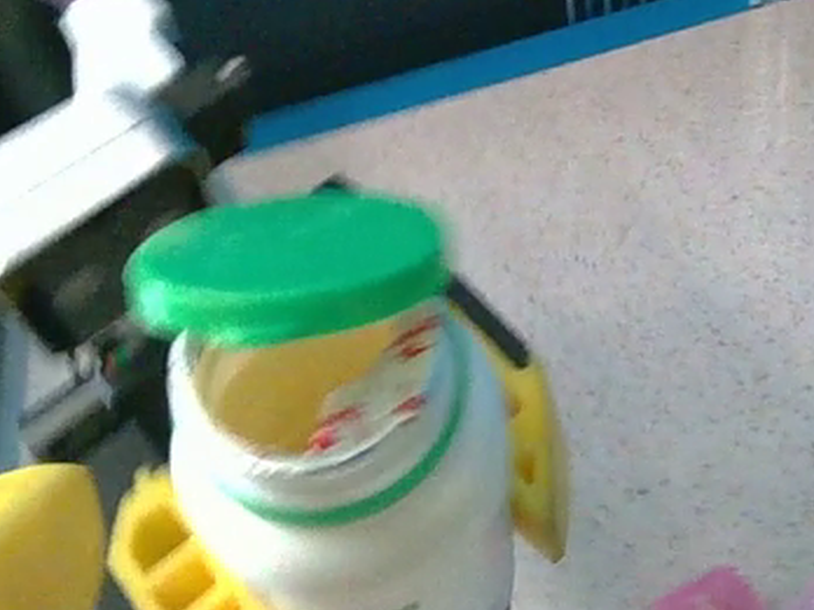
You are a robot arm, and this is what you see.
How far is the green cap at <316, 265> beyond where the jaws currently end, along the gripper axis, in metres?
0.022
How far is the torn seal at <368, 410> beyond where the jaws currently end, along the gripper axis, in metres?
0.022
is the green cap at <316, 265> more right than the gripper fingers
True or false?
False.
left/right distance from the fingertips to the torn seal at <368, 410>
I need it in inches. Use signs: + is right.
-0.5
